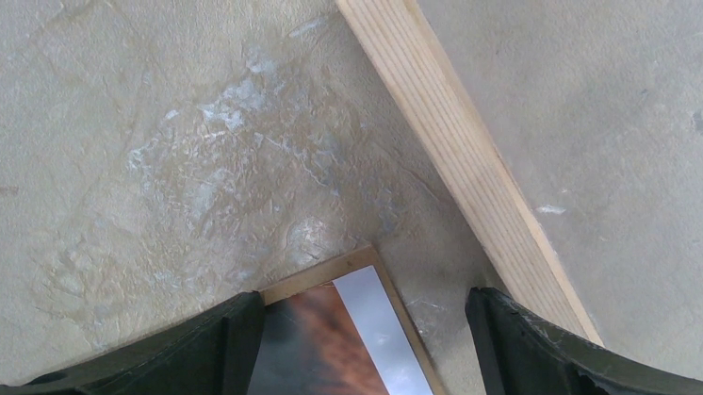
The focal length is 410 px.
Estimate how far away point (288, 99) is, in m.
0.129
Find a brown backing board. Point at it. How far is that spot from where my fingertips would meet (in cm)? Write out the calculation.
Where the fingertips would meet: at (368, 299), depth ≈ 14.8 cm
Brown backing board: at (387, 23), depth ≈ 11.3 cm
Forward = object depth − fingertip depth = 11.3 − 14.8 = -3.5 cm
Right of the fingertips ≈ 0.7 cm
Down from the fingertips ≈ -8.3 cm
Straight-line distance = √(forward² + right² + down²) = √((-3.5)² + 0.7² + (-8.3)²) = 9.0 cm
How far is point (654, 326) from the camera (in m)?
0.154
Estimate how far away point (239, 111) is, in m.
0.131
